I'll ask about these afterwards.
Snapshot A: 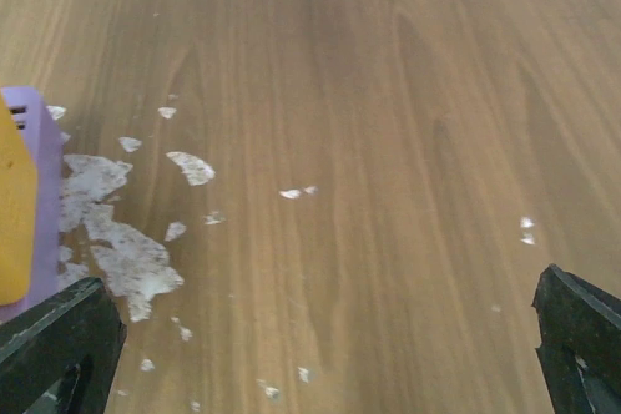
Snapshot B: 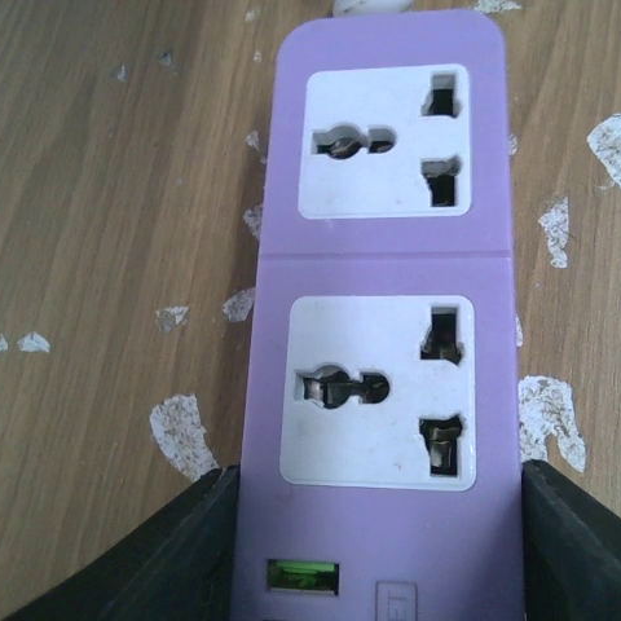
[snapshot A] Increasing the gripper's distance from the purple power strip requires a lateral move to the right.
